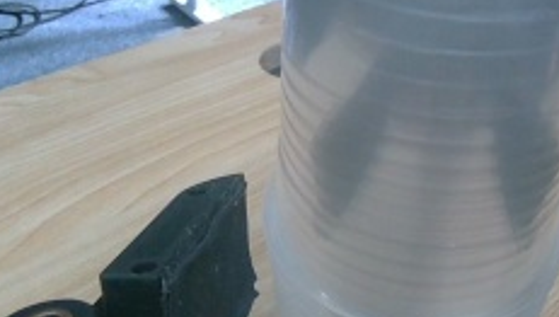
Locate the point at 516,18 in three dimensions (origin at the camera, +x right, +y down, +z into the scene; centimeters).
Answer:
(3.2, -1.9, 6.9)

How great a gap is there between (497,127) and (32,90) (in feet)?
1.07

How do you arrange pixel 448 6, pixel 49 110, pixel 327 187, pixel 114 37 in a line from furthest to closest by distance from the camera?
1. pixel 114 37
2. pixel 49 110
3. pixel 327 187
4. pixel 448 6

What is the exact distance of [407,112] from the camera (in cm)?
7.9

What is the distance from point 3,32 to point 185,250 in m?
1.91

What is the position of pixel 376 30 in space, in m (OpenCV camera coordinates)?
(0.014, -0.018, 0.075)

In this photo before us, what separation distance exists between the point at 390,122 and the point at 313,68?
15 mm

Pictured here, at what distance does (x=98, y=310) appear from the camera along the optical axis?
71 mm

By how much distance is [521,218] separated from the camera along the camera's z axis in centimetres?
8.9

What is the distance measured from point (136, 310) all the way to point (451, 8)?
0.06m

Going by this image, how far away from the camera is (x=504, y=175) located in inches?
3.29

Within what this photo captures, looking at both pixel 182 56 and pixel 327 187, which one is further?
pixel 182 56

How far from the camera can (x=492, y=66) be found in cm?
7.3

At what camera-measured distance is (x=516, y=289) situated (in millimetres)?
100

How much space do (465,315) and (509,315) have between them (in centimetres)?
1.2

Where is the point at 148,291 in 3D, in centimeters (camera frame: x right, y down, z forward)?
(-1.6, 1.7, 6.8)

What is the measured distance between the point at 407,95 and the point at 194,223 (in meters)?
0.04

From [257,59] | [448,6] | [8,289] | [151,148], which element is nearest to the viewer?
[448,6]

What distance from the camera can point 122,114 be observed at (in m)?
0.32

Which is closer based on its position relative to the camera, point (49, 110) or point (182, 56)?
point (49, 110)

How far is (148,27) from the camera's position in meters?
1.76

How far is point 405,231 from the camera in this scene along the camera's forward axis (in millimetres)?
91
